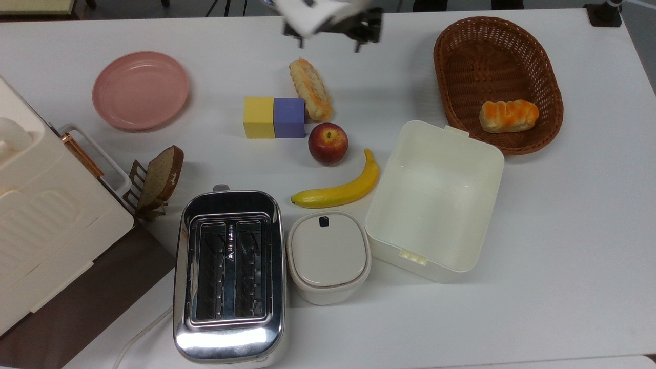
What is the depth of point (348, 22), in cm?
62.0
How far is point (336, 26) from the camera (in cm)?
62.5
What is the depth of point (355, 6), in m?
0.570
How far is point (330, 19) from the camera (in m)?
0.567
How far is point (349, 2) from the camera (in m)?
0.550
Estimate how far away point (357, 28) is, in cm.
69.4
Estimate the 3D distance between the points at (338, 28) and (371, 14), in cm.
6.7
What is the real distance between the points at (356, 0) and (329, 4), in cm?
3.6
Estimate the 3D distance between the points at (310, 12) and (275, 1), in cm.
4.8
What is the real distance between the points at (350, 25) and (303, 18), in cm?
10.4
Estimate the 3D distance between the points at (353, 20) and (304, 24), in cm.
10.1
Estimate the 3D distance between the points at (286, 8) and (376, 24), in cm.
16.3
